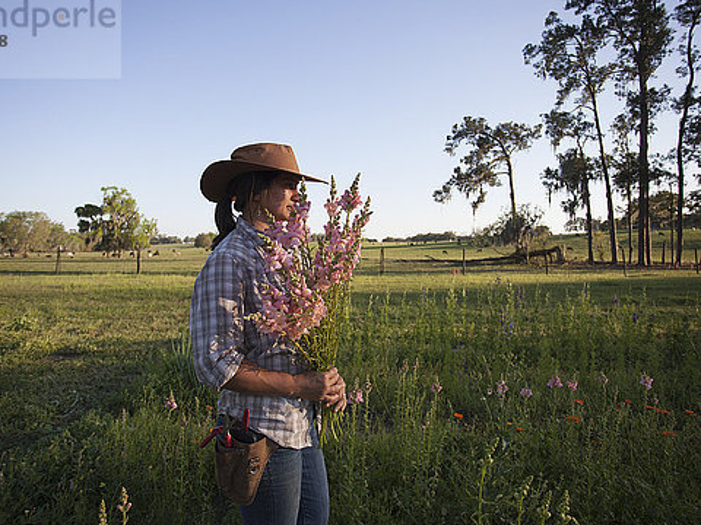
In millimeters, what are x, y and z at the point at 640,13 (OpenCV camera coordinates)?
(17201, -14811, 25047)

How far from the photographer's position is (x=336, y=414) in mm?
2007

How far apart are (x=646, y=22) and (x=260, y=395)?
108 ft

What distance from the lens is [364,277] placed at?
22657 millimetres

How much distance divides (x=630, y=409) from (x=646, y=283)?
14172 mm

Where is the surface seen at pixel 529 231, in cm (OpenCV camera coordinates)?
(1350, -238, 3165)

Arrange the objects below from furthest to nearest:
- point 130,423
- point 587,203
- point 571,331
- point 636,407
point 587,203 → point 571,331 → point 636,407 → point 130,423

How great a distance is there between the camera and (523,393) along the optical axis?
354 cm

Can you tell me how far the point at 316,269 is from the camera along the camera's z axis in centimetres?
164

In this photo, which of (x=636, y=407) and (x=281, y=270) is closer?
(x=281, y=270)

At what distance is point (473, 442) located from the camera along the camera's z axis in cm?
363

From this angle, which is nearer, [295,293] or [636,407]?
[295,293]

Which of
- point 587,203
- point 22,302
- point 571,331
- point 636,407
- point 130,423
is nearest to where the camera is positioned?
point 130,423

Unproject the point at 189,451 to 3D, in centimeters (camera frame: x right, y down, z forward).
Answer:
(-133, 155, 335)

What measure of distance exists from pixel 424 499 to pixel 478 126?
124 ft

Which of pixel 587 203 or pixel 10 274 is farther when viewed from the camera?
pixel 587 203

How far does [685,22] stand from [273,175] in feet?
111

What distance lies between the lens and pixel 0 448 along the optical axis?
12.0 feet

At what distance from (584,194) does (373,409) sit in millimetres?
34005

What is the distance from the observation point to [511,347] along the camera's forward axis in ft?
21.1

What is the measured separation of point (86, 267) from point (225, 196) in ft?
128

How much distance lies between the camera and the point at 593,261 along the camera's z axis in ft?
97.8

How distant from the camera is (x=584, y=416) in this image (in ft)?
14.0
